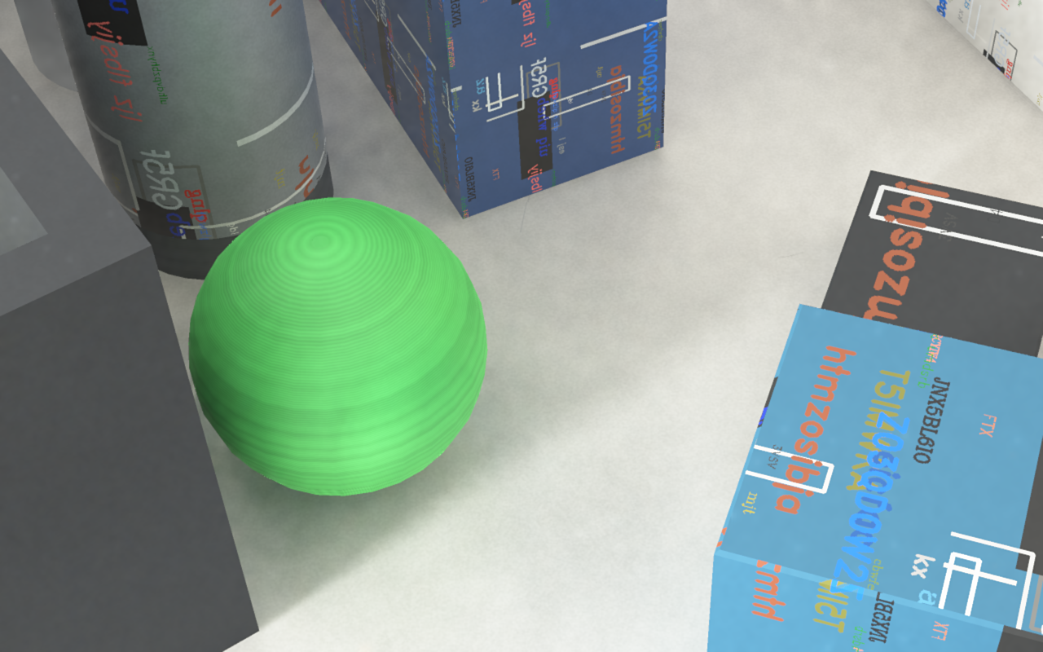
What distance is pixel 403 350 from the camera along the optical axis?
1.199 feet

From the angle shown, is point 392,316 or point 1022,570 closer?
point 1022,570

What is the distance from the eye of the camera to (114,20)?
39.6 cm

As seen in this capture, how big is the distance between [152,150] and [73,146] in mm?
112

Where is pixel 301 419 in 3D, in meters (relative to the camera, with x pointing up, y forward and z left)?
(-0.019, 0.365, 0.046)

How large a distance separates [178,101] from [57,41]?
4.08 inches

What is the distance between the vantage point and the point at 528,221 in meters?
0.467

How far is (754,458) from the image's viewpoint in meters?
0.319

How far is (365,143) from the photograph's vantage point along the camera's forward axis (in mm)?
490

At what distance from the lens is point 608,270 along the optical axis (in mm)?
453

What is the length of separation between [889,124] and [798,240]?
53 mm

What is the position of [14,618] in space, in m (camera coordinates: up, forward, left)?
(-0.056, 0.334, 0.097)

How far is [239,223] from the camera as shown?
1.456ft

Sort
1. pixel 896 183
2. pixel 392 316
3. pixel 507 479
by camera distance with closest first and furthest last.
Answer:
pixel 392 316 < pixel 507 479 < pixel 896 183

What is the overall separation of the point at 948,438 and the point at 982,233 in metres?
0.120

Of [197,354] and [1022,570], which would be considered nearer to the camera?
[1022,570]

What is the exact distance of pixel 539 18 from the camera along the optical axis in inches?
16.97
